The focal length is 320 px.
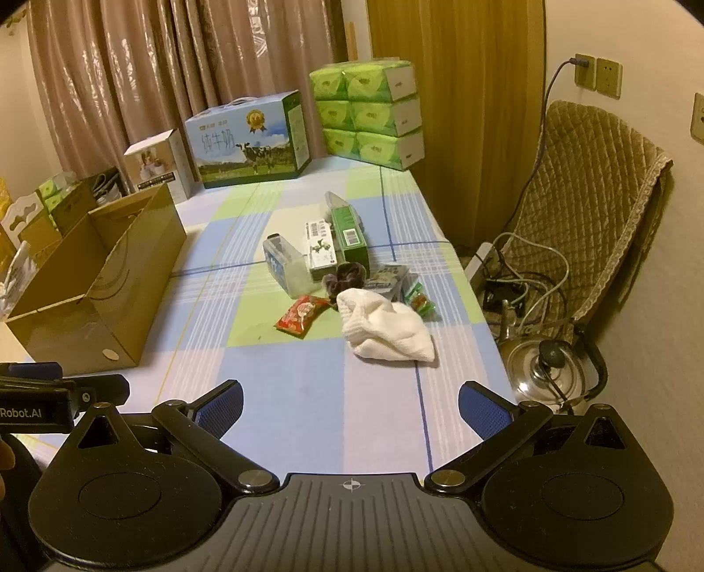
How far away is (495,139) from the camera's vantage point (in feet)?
2.671

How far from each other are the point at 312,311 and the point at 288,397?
0.383 ft

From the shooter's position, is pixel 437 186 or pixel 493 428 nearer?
pixel 493 428

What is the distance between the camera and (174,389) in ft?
1.139

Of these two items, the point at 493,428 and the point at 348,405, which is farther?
the point at 348,405

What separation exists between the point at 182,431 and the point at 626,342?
0.882 metres

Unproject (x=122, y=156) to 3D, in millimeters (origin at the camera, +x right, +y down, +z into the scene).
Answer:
(-1289, -833, 1384)

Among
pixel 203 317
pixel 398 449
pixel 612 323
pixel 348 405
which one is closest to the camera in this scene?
pixel 398 449

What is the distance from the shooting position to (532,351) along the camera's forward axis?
49.7 centimetres

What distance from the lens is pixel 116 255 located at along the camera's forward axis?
0.357 meters

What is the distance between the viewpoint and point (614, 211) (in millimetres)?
504

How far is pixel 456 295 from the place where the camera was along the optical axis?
40.9 cm

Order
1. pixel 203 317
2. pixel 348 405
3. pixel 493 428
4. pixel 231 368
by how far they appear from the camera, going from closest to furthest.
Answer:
pixel 493 428
pixel 348 405
pixel 231 368
pixel 203 317

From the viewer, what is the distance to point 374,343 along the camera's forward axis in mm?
328

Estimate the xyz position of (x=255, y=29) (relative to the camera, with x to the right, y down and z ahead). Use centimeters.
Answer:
(-44.5, -128.7, 108.9)

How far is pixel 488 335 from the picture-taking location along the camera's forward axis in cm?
35.5

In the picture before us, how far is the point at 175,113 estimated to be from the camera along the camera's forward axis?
1.342 metres

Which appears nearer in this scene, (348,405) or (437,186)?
(348,405)

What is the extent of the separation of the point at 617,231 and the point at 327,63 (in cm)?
143.0

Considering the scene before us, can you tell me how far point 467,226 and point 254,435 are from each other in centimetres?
94.1

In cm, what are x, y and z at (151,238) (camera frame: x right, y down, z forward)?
(-32.8, -10.9, 46.3)

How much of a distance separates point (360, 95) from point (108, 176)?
1555 millimetres

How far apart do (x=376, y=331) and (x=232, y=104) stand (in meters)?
0.716
